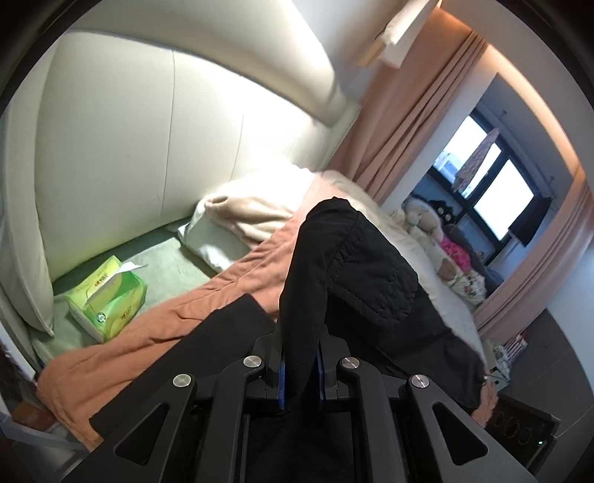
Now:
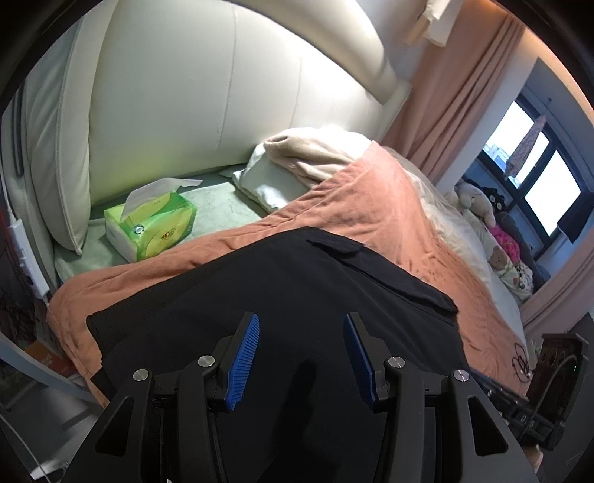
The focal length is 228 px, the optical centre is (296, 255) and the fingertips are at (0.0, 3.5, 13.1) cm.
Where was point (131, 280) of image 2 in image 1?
[103, 360]
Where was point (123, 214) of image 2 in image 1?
[85, 304]
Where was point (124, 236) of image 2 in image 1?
[88, 321]
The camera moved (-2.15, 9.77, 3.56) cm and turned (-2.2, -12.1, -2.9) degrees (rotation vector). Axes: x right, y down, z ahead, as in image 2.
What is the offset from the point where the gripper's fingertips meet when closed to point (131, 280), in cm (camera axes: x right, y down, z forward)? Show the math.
In image 1: (103, 360)
Lens distortion: too large to triangulate
Estimated depth ~ 23.4 cm
Right of the camera ~ -21.0 cm
Down from the camera ~ 3.3 cm
From the fingertips = (right, down, depth) - fingertips = (-21.0, 3.3, 23.4) - (0.0, 3.5, 13.1) = (-21.0, -0.2, 10.3) cm
Between the fingers? no
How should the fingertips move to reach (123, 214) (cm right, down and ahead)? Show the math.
In image 1: (85, 304)
Lens distortion: too large to triangulate
Estimated depth ~ 22.7 cm
Right of the camera ~ -22.3 cm
Down from the camera ~ -5.2 cm
From the fingertips = (right, down, depth) - fingertips = (-22.3, -5.2, 22.7) - (0.0, 3.5, 13.1) = (-22.3, -8.7, 9.6) cm
Between the fingers? no
